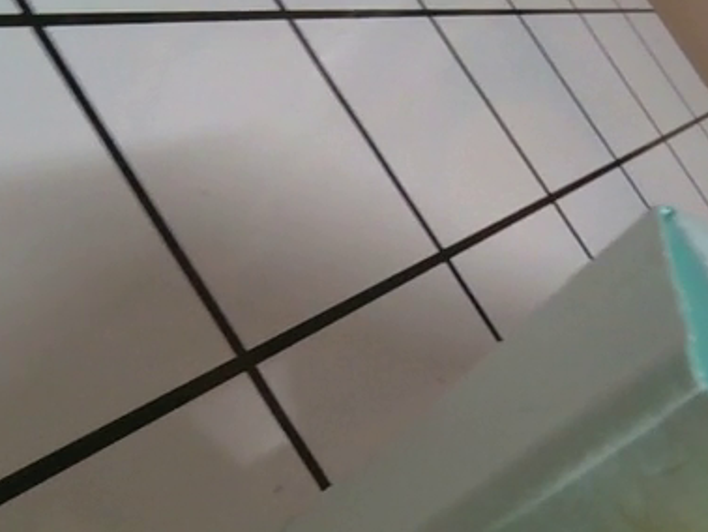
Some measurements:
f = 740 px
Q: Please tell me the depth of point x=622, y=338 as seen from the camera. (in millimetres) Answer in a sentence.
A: Its depth is about 93 millimeters.
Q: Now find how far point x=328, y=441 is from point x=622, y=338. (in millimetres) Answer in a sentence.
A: They're about 101 millimeters apart.
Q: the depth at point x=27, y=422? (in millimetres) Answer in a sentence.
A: The camera is 134 millimeters from point x=27, y=422.
